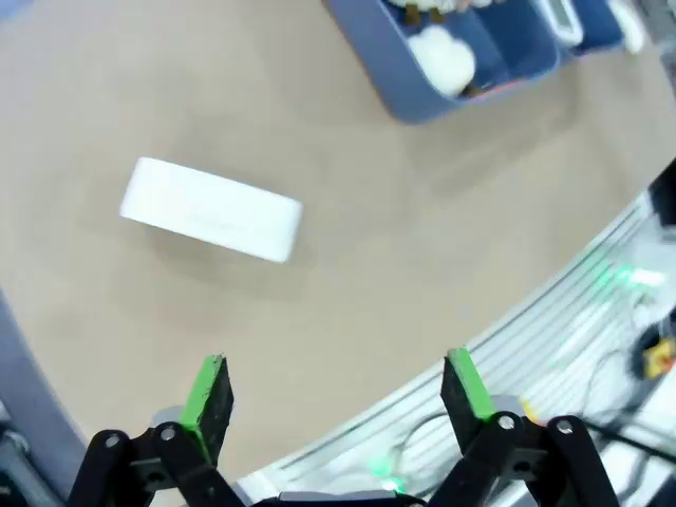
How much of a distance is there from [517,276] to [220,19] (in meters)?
0.441

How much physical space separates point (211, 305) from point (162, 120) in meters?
0.180

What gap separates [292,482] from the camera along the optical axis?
0.517m

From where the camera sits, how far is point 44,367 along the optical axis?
0.944ft

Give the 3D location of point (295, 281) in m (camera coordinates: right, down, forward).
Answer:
(-0.039, 0.021, 0.356)

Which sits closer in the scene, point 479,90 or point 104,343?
point 104,343

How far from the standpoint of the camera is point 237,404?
1.128 ft

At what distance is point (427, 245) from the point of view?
1.288 feet

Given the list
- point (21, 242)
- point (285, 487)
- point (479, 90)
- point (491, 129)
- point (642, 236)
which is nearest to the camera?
point (21, 242)

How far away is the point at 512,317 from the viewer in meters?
0.617

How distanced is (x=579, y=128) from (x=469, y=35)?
215 mm

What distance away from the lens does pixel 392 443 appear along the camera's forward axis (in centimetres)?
56.1

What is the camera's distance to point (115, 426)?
30.9 cm

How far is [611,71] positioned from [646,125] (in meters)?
0.133

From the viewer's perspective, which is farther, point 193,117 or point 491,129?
point 491,129

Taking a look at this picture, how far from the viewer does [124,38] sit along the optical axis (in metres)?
0.300

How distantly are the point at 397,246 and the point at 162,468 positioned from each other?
1.056 ft

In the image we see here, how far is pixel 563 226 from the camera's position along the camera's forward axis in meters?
0.449

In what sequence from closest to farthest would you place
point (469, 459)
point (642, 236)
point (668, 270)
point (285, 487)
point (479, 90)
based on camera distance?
point (469, 459) → point (479, 90) → point (285, 487) → point (668, 270) → point (642, 236)

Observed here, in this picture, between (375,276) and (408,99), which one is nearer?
(408,99)

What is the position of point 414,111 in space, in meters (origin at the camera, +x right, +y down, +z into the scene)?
(0.073, -0.140, 0.340)

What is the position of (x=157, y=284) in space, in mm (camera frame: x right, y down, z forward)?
(-163, 23, 321)

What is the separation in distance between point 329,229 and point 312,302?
0.071 m
